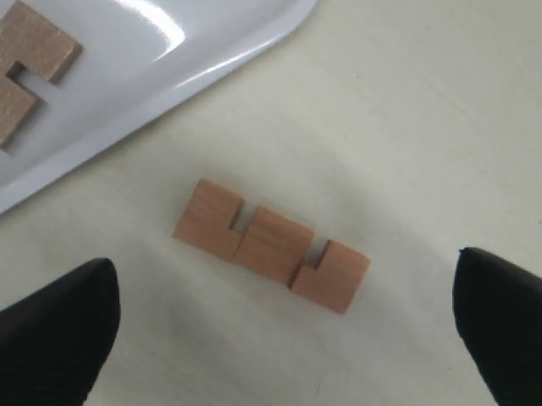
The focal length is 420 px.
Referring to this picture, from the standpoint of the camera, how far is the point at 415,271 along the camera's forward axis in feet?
0.561

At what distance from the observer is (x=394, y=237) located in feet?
0.557

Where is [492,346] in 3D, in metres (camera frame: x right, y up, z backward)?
(0.054, -0.039, -0.102)

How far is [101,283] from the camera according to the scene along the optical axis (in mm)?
111

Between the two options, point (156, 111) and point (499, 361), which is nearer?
point (499, 361)

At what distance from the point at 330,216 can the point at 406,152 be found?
40 mm

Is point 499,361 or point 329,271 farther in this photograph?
point 329,271

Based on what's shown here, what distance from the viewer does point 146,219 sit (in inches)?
6.48

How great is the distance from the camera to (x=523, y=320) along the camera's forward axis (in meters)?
0.090

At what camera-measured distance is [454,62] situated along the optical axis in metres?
0.168

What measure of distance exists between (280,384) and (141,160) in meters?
0.107

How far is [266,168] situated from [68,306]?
90mm

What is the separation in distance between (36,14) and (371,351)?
18.1 cm

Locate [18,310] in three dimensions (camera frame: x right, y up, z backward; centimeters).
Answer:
(-5.2, -2.6, -8.8)

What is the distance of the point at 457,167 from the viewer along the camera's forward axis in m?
0.170

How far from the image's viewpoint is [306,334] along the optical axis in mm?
171

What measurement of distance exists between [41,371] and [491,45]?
185 mm

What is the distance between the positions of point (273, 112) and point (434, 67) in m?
0.066

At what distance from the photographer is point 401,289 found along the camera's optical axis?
0.562ft

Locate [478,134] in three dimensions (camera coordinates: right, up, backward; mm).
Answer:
(84, 21, -169)
